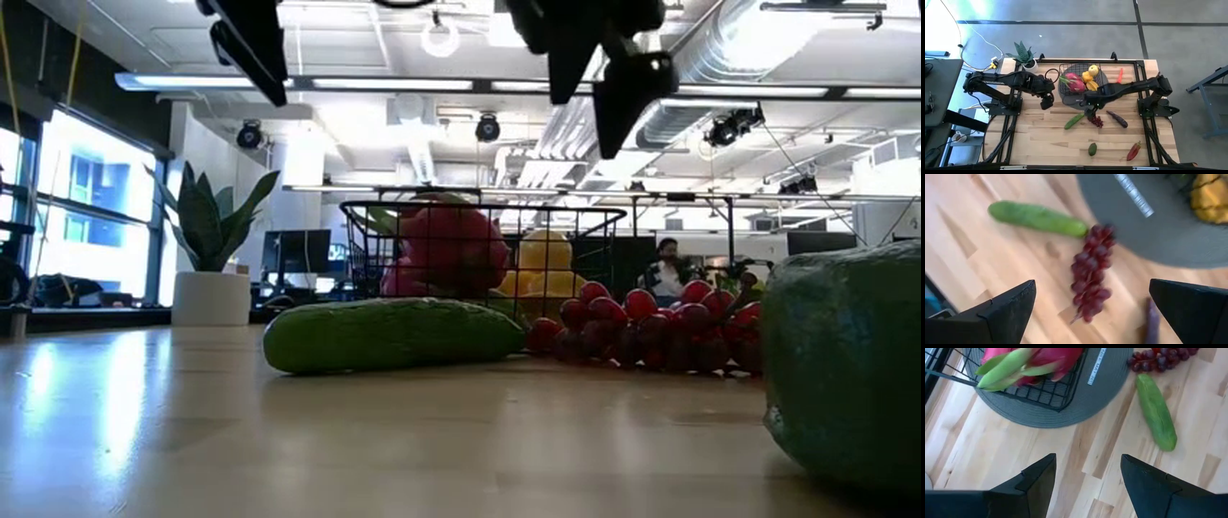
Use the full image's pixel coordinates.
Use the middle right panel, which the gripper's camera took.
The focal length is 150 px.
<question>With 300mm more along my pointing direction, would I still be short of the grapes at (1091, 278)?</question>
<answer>no</answer>
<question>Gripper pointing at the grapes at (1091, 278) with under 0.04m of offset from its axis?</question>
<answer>no</answer>
